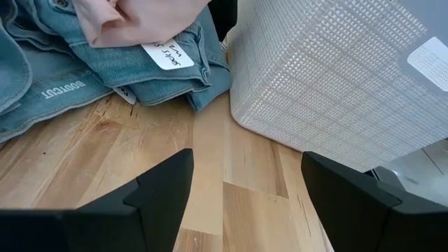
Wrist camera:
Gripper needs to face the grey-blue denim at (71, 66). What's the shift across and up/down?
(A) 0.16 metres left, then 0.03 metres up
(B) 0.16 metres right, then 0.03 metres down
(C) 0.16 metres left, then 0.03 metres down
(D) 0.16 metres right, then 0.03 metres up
(A)
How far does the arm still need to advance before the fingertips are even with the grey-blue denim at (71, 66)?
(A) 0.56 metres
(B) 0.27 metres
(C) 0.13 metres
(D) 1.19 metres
(C)
